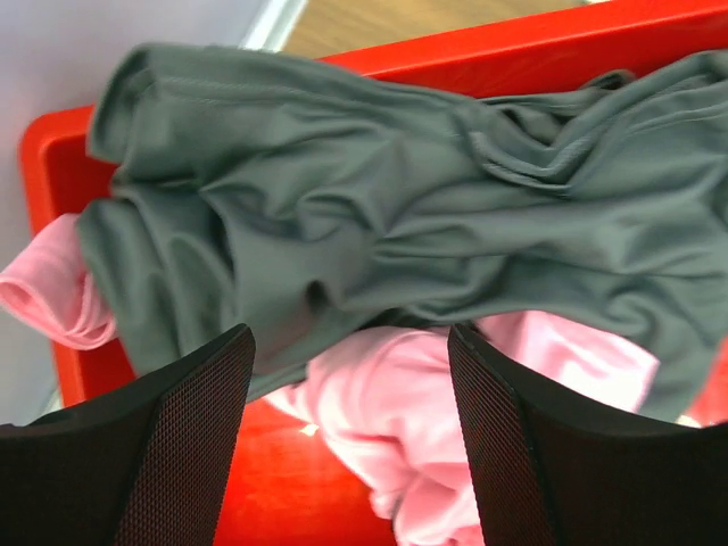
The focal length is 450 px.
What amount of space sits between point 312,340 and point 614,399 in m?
0.150

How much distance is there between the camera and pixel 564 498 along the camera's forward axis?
0.064 meters

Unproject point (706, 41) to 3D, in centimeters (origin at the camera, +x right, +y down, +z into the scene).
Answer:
(15.1, -10.5, 19.6)

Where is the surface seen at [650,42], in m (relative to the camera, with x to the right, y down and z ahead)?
(0.123, -0.102, 0.191)

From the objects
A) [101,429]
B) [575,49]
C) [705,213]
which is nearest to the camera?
[101,429]

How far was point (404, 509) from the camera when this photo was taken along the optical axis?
0.240 metres

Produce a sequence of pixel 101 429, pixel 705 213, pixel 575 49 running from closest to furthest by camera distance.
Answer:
1. pixel 101 429
2. pixel 575 49
3. pixel 705 213

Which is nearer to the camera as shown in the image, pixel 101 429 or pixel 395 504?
pixel 101 429

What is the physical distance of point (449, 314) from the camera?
214 millimetres

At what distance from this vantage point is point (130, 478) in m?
0.074

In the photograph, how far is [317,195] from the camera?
20.4cm

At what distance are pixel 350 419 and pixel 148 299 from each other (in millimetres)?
112

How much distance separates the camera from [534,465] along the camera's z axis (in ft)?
0.247

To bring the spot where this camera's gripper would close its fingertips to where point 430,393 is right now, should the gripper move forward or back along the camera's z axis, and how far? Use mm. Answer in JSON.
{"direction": "forward", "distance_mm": 43}

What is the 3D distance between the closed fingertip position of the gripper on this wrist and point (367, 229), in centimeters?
7.7

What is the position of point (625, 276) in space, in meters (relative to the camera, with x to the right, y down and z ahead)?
(0.127, -0.001, 0.218)

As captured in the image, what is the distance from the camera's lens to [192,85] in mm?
187

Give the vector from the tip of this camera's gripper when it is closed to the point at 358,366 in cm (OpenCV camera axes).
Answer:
(0.3, 2.1, 5.4)

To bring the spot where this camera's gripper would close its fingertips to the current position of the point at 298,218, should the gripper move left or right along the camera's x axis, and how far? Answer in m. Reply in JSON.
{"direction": "left", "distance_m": 0.025}

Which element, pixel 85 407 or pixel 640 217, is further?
pixel 640 217

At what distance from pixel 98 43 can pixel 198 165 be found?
0.088m

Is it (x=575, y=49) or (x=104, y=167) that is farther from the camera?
(x=104, y=167)

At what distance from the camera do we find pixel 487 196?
8.29 inches

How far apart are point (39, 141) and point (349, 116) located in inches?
5.78

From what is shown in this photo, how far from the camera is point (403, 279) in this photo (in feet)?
0.700
